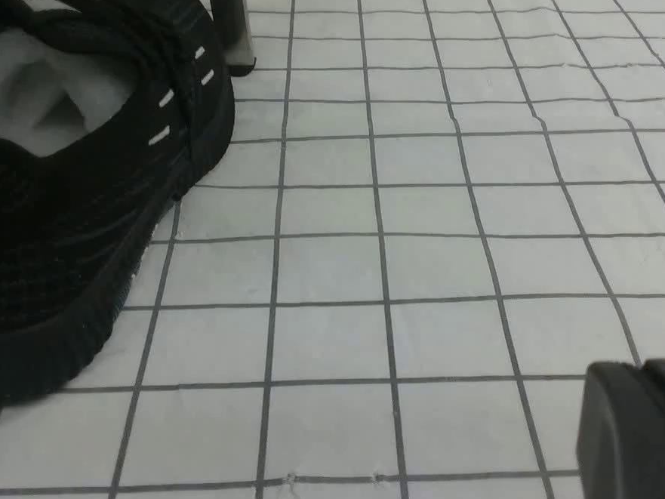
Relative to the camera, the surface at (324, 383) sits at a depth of 30.2 centimeters.
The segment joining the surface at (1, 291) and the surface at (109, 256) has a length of 4.8 centimeters.
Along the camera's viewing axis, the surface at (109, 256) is 32.0 centimeters out.
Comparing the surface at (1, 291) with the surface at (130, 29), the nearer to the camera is the surface at (1, 291).
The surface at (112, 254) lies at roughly 32.2 centimeters from the camera.
